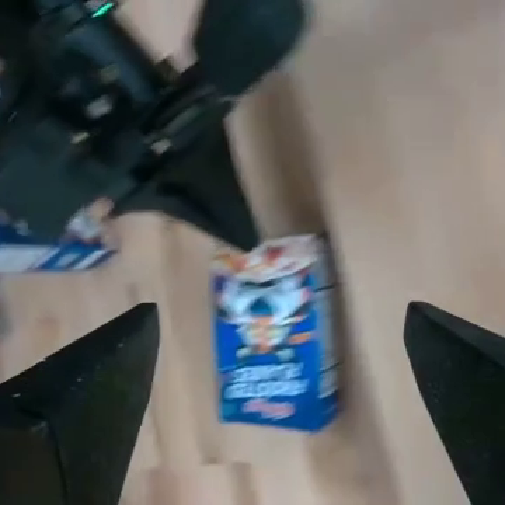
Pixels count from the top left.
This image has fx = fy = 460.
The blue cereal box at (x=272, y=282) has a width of 3.0 inches.
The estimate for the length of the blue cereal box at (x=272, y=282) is 4.5 inches.
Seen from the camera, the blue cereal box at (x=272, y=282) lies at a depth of 11.3 inches.
